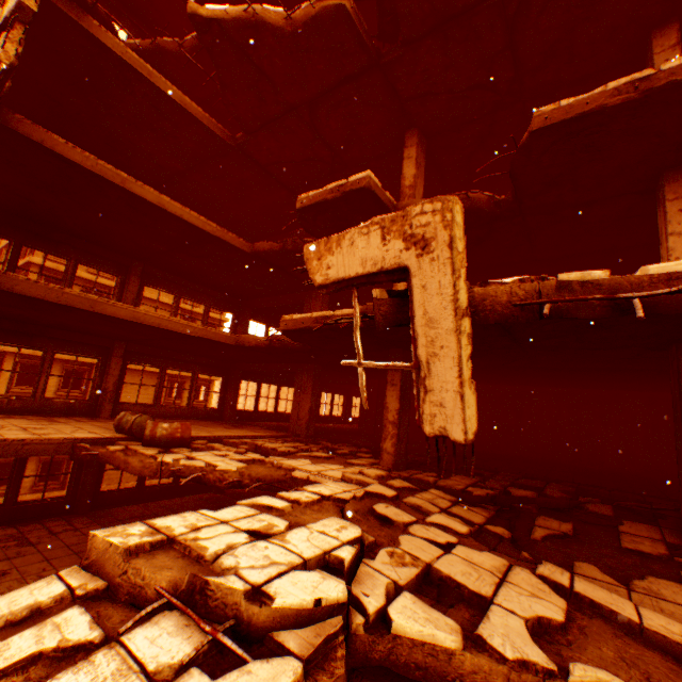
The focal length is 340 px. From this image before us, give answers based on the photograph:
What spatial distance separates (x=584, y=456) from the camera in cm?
1178

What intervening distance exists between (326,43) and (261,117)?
9.33 feet

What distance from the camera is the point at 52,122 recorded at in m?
10.2

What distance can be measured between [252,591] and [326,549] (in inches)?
34.0

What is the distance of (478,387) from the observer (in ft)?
46.6

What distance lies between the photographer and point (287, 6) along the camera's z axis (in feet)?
29.5

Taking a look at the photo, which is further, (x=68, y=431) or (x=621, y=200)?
(x=68, y=431)

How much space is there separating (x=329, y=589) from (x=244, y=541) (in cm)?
98

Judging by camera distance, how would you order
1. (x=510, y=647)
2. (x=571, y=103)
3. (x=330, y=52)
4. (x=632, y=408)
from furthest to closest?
(x=632, y=408) → (x=330, y=52) → (x=571, y=103) → (x=510, y=647)

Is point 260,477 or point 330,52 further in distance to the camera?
point 330,52

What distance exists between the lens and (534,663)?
93.4 inches

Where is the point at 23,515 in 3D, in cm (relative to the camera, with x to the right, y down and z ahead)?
(-927, 509, 997)

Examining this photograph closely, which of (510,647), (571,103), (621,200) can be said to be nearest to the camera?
(510,647)

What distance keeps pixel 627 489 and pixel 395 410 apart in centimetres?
541

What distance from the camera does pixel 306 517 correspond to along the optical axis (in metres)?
4.08

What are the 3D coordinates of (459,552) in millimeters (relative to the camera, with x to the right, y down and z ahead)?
(1318, 2346, 3781)

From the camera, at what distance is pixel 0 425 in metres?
7.57

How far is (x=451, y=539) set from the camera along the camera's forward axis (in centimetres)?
410

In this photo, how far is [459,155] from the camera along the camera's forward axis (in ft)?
32.6

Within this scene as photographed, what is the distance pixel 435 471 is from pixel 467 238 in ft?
19.3

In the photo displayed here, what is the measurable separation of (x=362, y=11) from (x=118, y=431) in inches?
499

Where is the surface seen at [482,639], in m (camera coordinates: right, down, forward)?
(1.03, 2.19, 2.50)

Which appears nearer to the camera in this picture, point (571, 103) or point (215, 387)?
point (571, 103)
